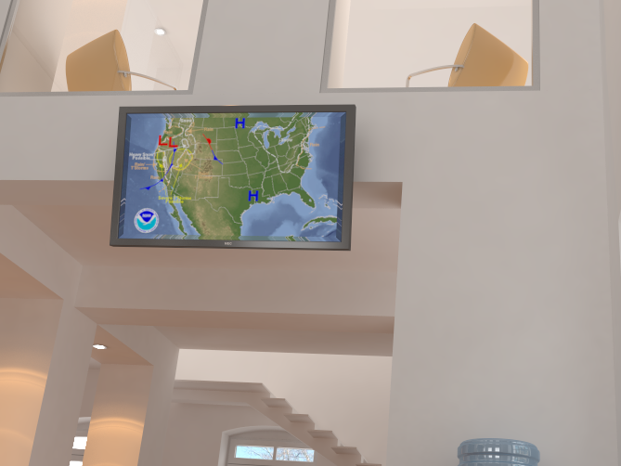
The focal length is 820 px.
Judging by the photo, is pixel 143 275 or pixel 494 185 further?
pixel 143 275

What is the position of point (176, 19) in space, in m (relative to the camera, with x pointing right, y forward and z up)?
(-0.87, 5.48, 1.38)

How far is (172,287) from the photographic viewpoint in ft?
24.3

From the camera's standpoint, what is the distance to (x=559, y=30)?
16.1 ft

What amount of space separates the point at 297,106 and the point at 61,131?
158 cm

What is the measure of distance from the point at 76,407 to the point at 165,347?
2174mm

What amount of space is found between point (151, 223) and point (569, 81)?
2545 mm

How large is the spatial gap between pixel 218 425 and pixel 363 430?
193 centimetres

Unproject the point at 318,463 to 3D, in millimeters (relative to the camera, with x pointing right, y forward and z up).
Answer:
(106, 10433, -2954)

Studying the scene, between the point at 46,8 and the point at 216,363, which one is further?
the point at 216,363

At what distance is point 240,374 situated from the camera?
11.1m

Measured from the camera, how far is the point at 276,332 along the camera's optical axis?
911 centimetres

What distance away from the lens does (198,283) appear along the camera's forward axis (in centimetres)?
738

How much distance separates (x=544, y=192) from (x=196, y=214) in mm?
1949

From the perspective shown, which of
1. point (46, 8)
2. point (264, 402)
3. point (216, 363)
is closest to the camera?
point (46, 8)

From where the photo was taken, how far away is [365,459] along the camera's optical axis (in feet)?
33.0

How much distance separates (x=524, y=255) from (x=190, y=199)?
1.89 m

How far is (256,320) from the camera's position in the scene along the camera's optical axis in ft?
24.3

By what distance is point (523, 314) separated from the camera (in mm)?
4235

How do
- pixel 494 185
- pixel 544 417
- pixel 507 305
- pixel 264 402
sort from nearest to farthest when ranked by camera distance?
pixel 544 417, pixel 507 305, pixel 494 185, pixel 264 402

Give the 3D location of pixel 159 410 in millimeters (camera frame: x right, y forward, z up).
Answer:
(-1735, 9480, -2044)

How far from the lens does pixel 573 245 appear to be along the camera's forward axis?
4340 mm

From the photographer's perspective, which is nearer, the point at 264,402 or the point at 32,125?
the point at 32,125
